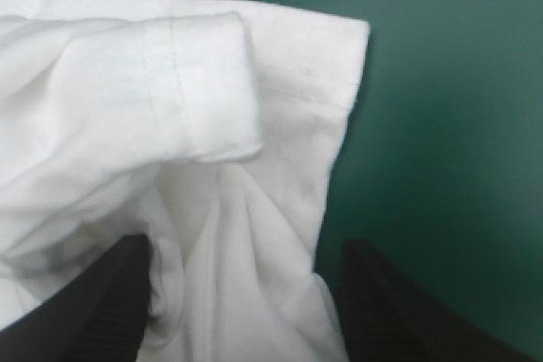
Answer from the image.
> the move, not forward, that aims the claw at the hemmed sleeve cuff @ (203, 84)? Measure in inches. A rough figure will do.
0 inches to the left; 2 inches up
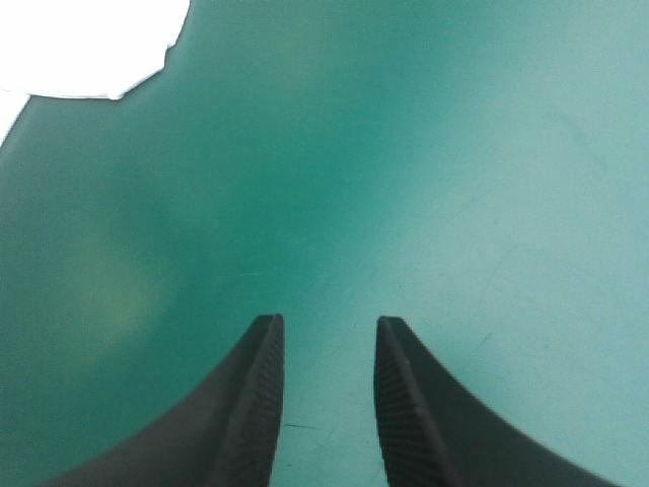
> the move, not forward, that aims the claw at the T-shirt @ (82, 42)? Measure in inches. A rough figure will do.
9 inches to the left; 2 inches up
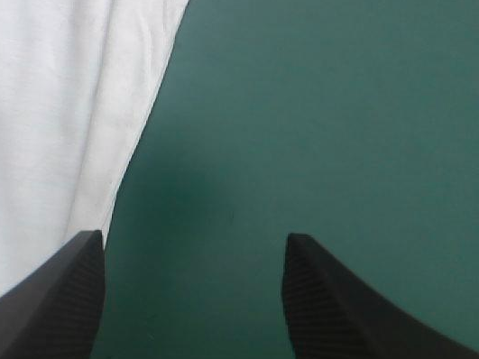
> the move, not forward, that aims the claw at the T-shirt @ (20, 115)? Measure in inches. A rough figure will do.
4 inches to the left; 0 inches up
